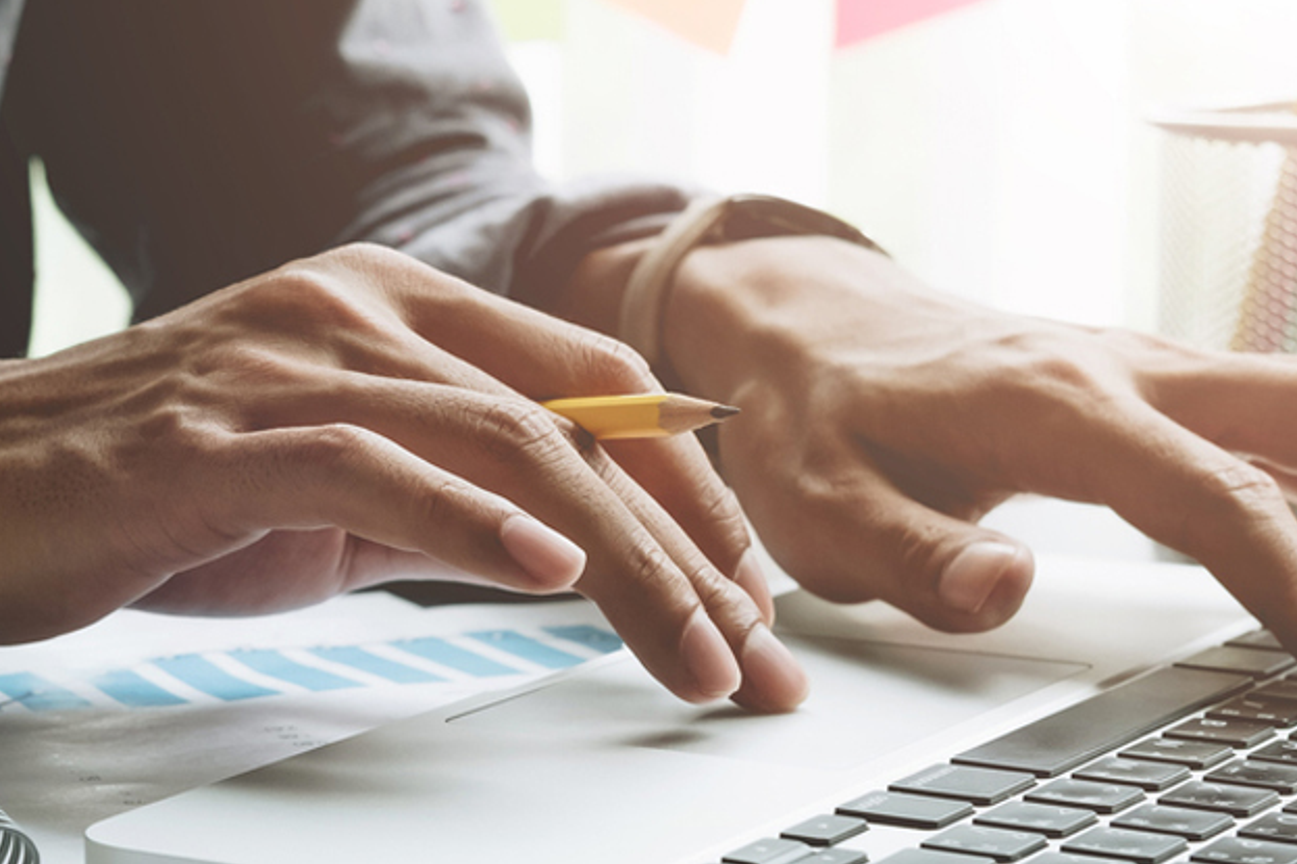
gripper opening for the yellow pencil near 640,415 (cm): 0.8
the yellow pencil near 640,415 range from camera (cm): 65.1
length of the laptop trackpad (cm): 11.5
